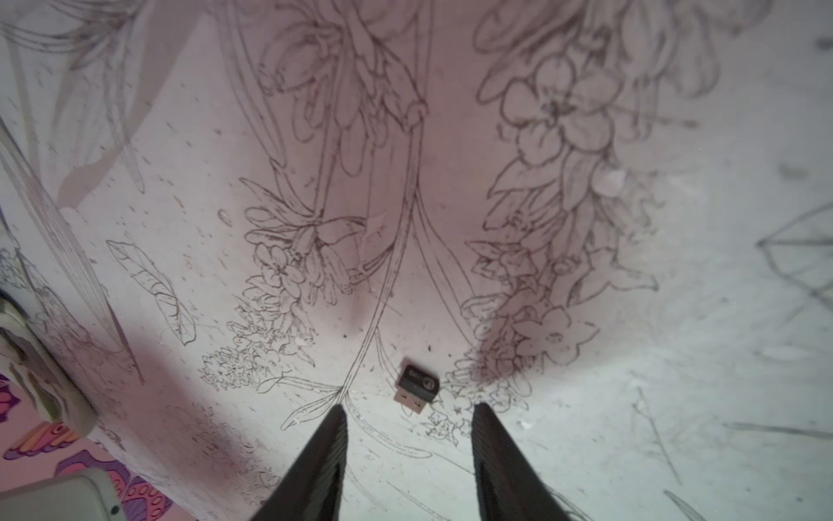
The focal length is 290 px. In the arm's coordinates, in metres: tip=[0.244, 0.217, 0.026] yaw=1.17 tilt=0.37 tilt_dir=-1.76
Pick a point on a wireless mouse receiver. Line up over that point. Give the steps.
Wireless mouse receiver: pixel (416, 389)
Going straight down, the gripper lands at: (431, 369)
Offset right in the image ~ -0.005 m
Offset up in the image ~ -0.010 m
Image right, in the arm's axes = (cos(yaw), sin(yaw)) = (cos(1.17), sin(1.17)) = (0.390, 0.921)
Image up, in the arm's axes = (-sin(yaw), cos(yaw)) = (-0.921, 0.390)
Move = offset right * image right + offset up * image up = -0.005 * (0.390, 0.921) + (-0.010) * (-0.921, 0.390) = (0.007, -0.009) m
Target = tip + move = (0.244, 0.217) + (0.007, -0.009) = (0.251, 0.208) m
Distance to move = sqrt(0.007**2 + (-0.009)**2) = 0.011 m
Lined up already (within 0.02 m)? 0.011 < 0.02, so yes
